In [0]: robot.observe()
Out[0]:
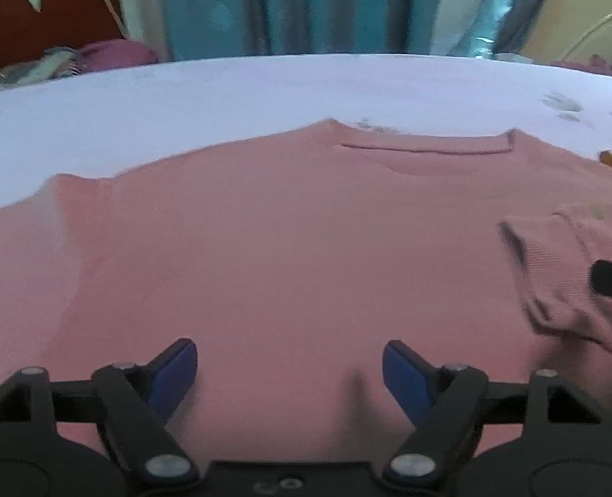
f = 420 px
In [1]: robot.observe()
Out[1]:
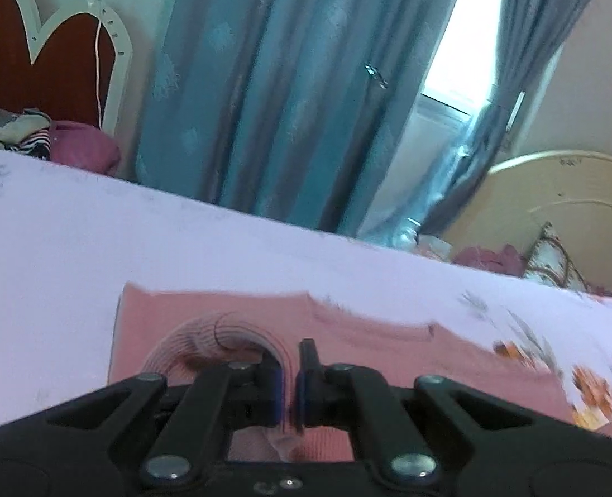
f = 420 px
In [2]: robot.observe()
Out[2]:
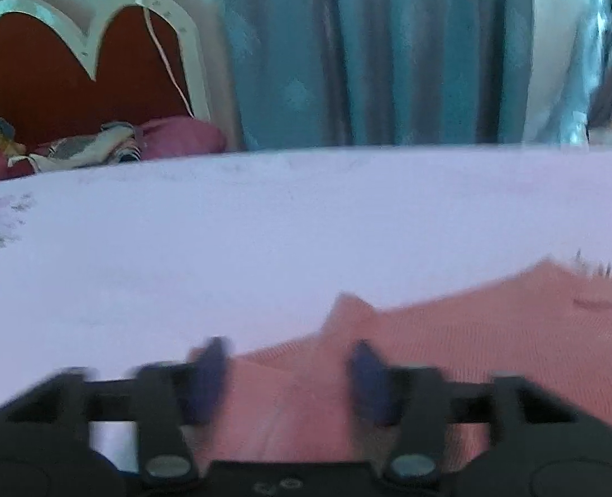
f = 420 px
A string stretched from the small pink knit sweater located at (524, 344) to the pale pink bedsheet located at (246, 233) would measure 18.4 cm.
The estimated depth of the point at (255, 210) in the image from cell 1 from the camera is 145.5 cm.
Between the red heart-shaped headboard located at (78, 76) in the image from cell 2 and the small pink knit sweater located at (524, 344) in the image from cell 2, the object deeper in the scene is the red heart-shaped headboard.
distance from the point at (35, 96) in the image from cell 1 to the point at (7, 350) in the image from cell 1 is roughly 135.1 cm
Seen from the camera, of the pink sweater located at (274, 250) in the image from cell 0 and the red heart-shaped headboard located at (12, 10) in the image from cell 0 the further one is the red heart-shaped headboard.
